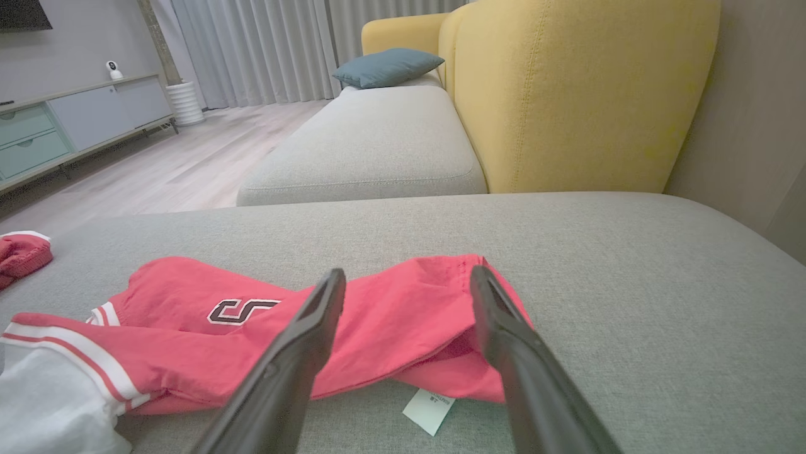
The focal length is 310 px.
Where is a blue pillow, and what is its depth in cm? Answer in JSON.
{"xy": [379, 70], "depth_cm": 153.6}
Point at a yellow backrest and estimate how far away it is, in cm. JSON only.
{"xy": [575, 82], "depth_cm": 46.6}
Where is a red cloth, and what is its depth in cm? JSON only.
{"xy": [169, 361], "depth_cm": 20.6}
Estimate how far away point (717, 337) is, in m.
0.233
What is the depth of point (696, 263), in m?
0.303
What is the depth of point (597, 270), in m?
0.301
